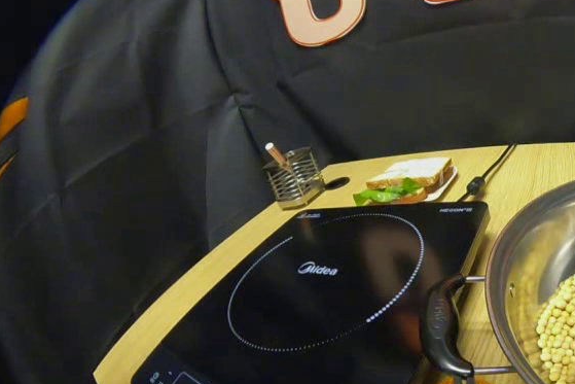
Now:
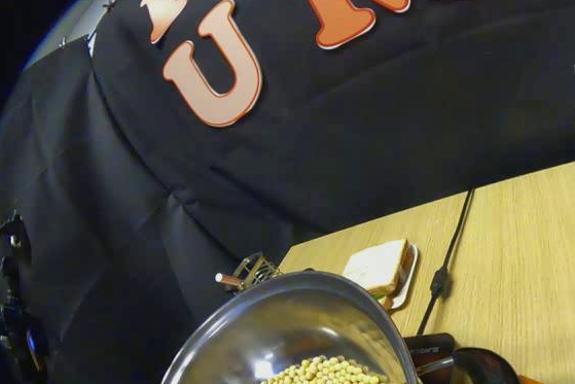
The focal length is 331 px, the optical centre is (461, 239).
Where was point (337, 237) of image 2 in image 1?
[374, 161]
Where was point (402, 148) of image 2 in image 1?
[463, 99]
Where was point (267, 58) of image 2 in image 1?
out of view
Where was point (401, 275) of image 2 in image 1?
[441, 179]
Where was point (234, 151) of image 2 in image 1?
[308, 70]
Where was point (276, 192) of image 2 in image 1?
[332, 116]
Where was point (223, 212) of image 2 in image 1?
[271, 128]
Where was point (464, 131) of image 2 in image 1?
[521, 96]
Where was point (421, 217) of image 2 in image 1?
[460, 157]
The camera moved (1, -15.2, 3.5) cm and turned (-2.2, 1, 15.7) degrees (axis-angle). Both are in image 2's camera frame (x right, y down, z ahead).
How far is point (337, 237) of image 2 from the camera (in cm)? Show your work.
In image 1: (374, 161)
Lens distortion: too large to triangulate
Depth by eye ≈ 64.8 cm
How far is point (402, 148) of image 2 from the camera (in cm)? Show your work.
In image 1: (463, 99)
Lens distortion: too large to triangulate
Depth by eye ≈ 59.2 cm
